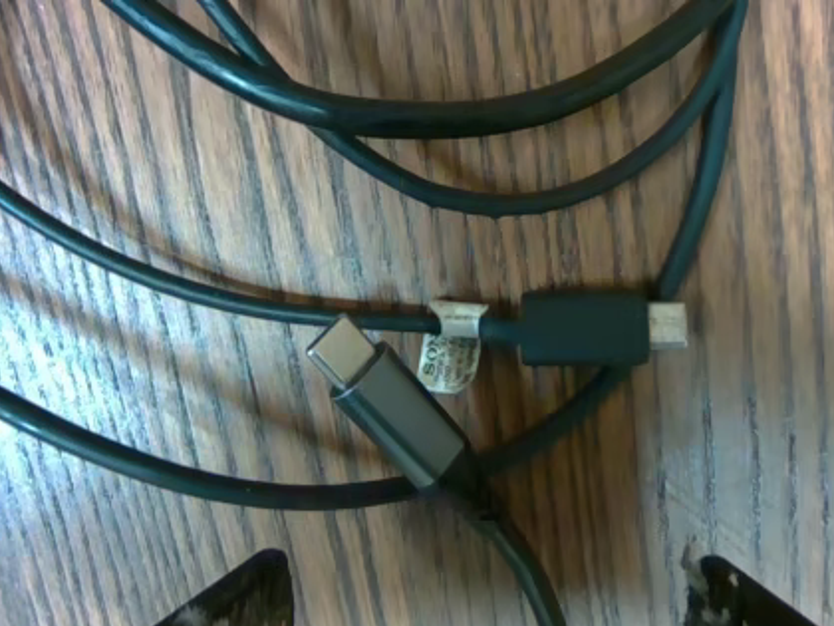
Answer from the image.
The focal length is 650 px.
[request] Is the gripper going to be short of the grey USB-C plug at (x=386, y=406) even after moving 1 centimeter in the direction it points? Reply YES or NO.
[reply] YES.
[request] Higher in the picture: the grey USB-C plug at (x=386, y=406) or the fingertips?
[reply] The grey USB-C plug at (x=386, y=406).
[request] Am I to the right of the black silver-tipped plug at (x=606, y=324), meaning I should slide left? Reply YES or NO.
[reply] NO.
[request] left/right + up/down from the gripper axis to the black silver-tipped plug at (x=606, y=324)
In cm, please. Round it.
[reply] Right: 2 centimeters / up: 3 centimeters.
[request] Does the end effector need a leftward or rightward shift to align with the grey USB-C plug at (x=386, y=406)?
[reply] Left.
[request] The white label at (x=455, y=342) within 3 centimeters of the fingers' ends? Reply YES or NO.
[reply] NO.
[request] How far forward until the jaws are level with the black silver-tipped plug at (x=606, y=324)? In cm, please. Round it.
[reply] 3 centimeters.
